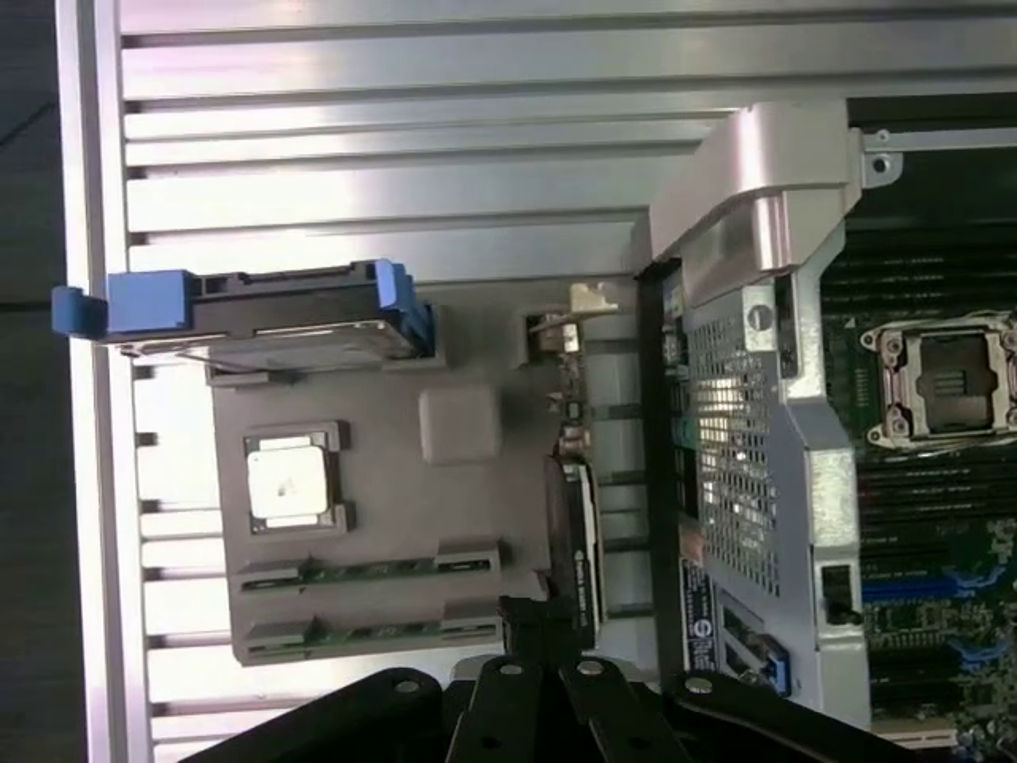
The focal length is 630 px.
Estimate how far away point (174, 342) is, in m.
0.220
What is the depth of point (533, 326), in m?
0.334
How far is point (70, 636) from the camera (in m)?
1.177
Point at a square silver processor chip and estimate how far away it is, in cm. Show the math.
Position in the image: (288, 477)
Endpoints: (248, 486), (326, 480)
Size in the image = sqrt((326 - 248)^2 + (486 - 480)^2) = 78 px
Actual size ≈ 4.3 cm
Distance = focal length * actual size / size in the image = 630 * 4.3 / 78 = 34.7 cm
